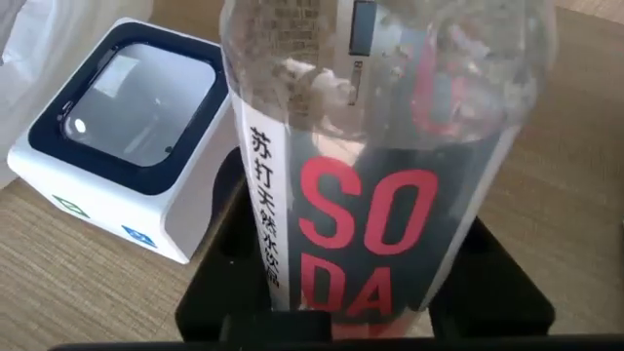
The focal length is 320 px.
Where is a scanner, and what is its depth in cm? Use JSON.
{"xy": [128, 185], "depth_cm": 14.1}
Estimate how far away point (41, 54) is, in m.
0.175
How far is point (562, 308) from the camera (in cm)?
17.9
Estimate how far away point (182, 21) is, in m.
0.286
